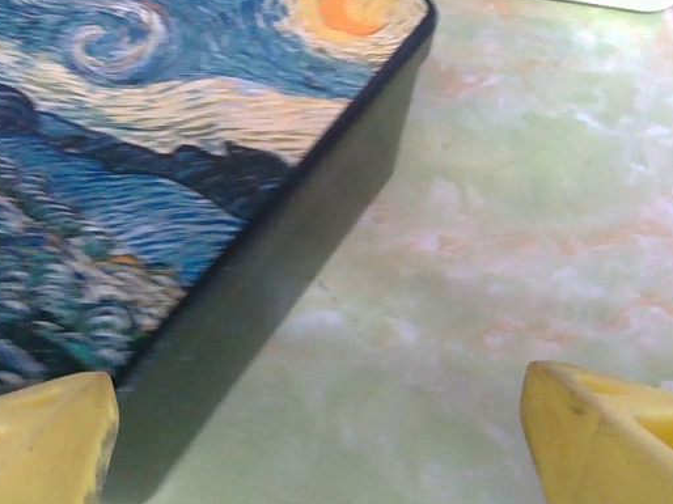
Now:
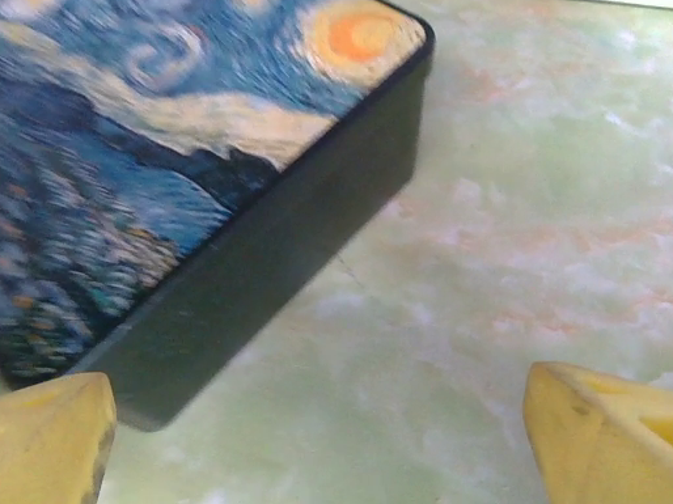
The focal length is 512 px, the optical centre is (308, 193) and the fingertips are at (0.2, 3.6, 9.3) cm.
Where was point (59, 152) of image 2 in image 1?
out of view
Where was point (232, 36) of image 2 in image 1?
[201, 12]
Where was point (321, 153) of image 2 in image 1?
[339, 143]
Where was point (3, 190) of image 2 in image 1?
out of view
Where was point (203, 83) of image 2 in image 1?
[175, 67]
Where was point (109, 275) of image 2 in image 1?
[90, 321]
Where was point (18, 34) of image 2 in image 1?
out of view
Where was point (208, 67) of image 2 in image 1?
[178, 49]
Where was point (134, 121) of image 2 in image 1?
[90, 117]
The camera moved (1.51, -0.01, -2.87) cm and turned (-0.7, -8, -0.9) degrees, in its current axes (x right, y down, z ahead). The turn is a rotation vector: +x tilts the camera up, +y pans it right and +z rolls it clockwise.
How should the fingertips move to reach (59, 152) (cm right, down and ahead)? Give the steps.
Match in image 1: out of view, so can't triangulate
Estimated depth ~ 17.3 cm
Right of the camera = (x - centre x) * depth / focal length = (59 - 308) * 17.3 / 512 = -8.4 cm
Down from the camera = (y - centre y) * depth / focal length = (152 - 193) * 17.3 / 512 = -1.4 cm
From the fingertips = (right, down, depth) - fingertips = (-8.4, -1.4, 17.3) - (0.2, 3.6, 9.3) = (-8.6, -5.0, 8.0) cm
Would the fingertips close on that exact spot? no
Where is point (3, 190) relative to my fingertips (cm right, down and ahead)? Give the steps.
Match in image 1: out of view, so can't triangulate
Estimated depth ~ 16.6 cm
Right of the camera = (x - centre x) * depth / focal length = (3 - 308) * 16.6 / 512 = -9.9 cm
Down from the camera = (y - centre y) * depth / focal length = (190 - 193) * 16.6 / 512 = -0.1 cm
From the fingertips = (right, down, depth) - fingertips = (-9.9, -0.1, 16.6) - (0.2, 3.6, 9.3) = (-10.1, -3.7, 7.3) cm
Would the fingertips close on that exact spot? no
